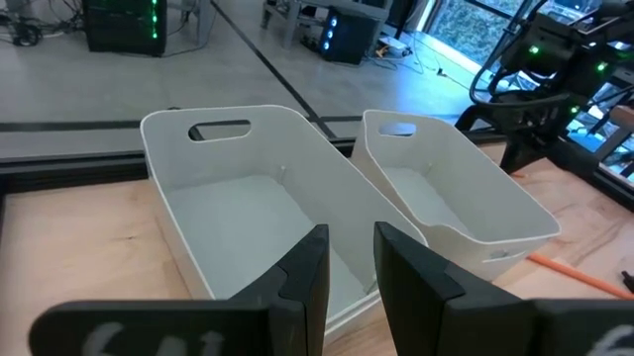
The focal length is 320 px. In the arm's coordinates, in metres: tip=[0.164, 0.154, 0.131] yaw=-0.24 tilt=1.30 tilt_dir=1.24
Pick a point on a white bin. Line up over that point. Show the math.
White bin: at (482, 222)
Where the gripper would land: below the picture
Gap right in the picture ≈ 0.228 m
Gap up in the picture ≈ 0.198 m
Picture right, in the arm's axes = (cos(yaw), sin(yaw)) = (cos(-0.24), sin(-0.24)) = (0.971, -0.238)
Picture up, in the arm's axes = (-sin(yaw), cos(yaw)) = (0.238, 0.971)
Move = gap right × picture right + gap up × picture up = 0.228 × (0.971, -0.238) + 0.198 × (0.238, 0.971) = (0.269, 0.138) m
Target = tip + move = (0.164, 0.154) + (0.269, 0.138) = (0.433, 0.292) m
Length of the move = √(0.269² + 0.138²) = 0.302 m
Lined up before the move (within 0.02 m)? 0.302 ≥ 0.02, so no
